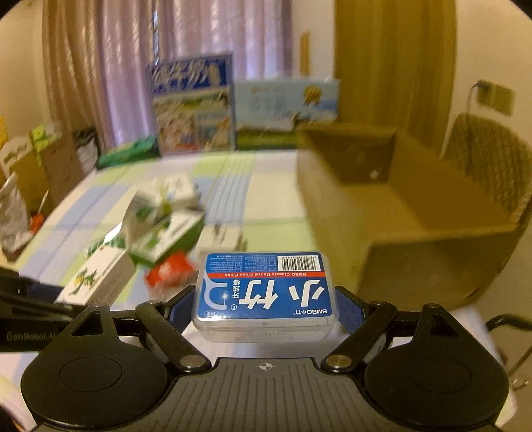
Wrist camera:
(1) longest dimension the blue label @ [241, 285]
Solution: About 6.7 centimeters.
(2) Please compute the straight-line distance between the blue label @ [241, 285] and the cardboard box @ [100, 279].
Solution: About 13.8 centimeters.
